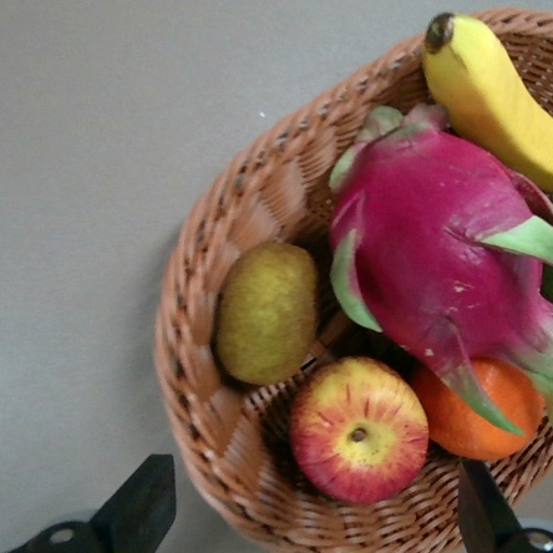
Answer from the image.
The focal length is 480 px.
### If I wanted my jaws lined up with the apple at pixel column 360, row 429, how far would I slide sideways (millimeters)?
Probably 16 mm right.

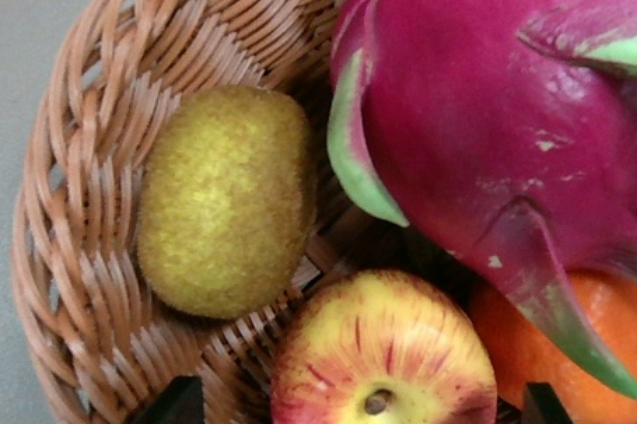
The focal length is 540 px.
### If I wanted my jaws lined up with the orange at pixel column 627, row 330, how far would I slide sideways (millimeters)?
Probably 82 mm right.

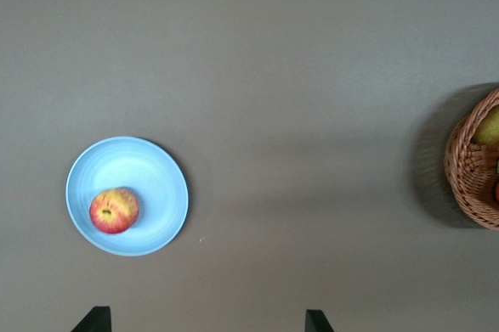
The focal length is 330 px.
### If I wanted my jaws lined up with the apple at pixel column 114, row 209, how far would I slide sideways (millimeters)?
Probably 165 mm left.

